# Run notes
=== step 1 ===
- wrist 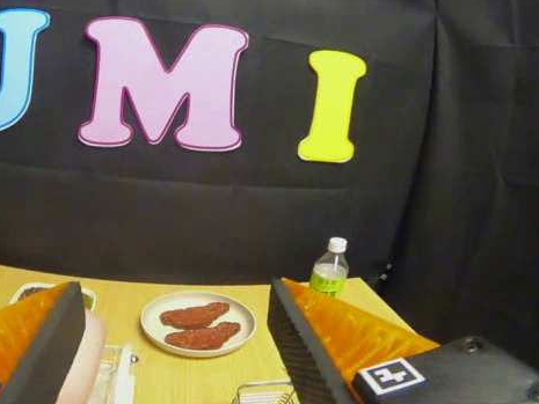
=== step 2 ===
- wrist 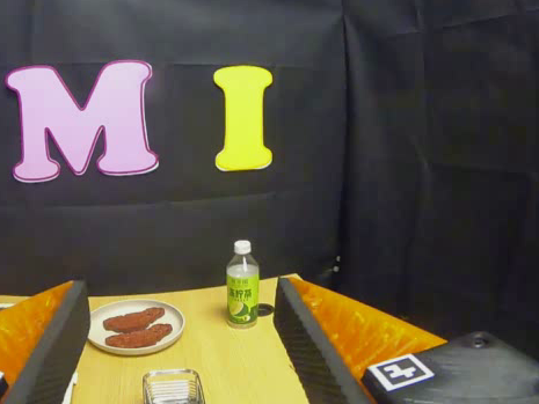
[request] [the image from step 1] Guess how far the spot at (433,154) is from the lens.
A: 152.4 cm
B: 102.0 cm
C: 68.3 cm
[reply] B
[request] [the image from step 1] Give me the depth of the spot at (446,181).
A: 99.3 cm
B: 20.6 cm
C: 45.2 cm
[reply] A
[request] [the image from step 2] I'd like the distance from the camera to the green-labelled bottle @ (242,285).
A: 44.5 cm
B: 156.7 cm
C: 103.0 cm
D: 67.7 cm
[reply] D
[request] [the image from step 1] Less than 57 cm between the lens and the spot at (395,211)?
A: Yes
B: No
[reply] B
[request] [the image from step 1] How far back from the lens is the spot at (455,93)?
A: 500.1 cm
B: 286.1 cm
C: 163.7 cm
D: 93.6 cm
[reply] D
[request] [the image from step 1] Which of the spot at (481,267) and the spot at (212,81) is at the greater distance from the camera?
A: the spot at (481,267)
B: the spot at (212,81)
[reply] A
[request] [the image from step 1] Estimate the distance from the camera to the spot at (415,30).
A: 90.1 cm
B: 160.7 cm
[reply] A
